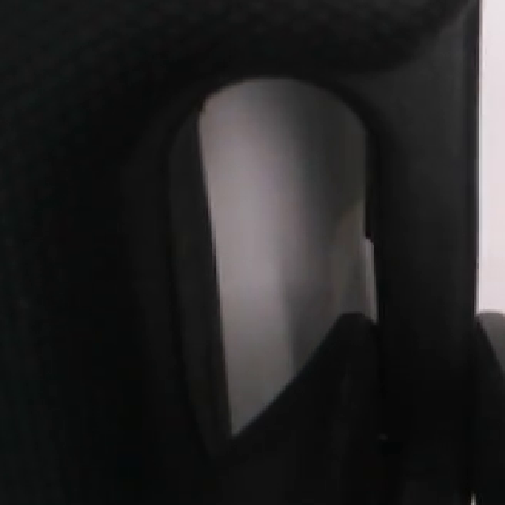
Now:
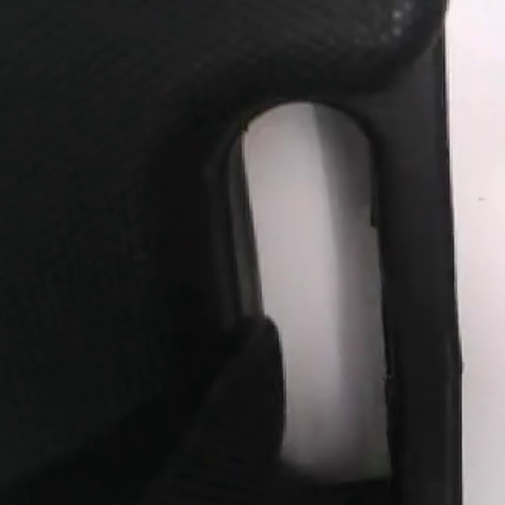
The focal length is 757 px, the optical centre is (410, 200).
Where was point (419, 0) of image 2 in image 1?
moved
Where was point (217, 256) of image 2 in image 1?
moved
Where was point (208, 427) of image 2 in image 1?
on the gripper
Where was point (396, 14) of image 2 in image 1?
moved
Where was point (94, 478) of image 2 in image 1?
on the gripper
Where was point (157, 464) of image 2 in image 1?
on the gripper
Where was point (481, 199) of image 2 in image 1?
out of view
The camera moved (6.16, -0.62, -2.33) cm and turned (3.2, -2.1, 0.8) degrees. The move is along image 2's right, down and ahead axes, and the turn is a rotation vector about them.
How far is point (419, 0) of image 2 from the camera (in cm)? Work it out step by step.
Match in image 1: it moved, so can't triangulate
Depth ≈ 10.7 cm
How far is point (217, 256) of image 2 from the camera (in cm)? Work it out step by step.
Match in image 1: it moved, so can't triangulate
Depth ≈ 11.8 cm
